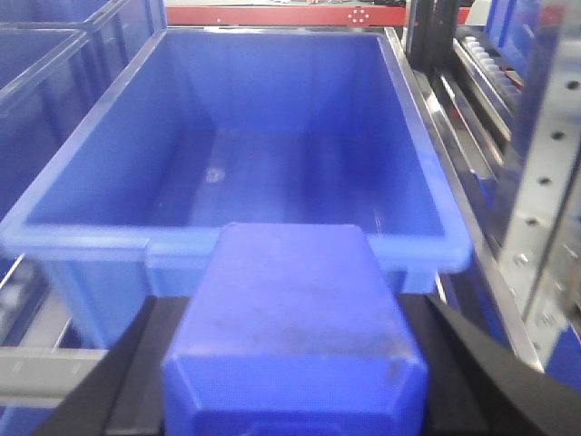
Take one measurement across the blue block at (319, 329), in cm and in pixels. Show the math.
True size ≈ 3.8 cm
Edge pixels: (177, 329), (408, 329)
Apparent size = 408 − 177 = 231 px
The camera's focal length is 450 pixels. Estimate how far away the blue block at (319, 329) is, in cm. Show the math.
Depth = focal length × true size / apparent size = 450 × 3.8 / 231 = 7.4 cm
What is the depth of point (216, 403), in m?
0.062
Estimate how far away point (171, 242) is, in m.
0.325
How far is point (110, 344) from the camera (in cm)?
42.2
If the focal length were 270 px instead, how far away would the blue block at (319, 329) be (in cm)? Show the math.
Depth = focal length × true size / apparent size = 270 × 3.8 / 231 = 4.4 cm
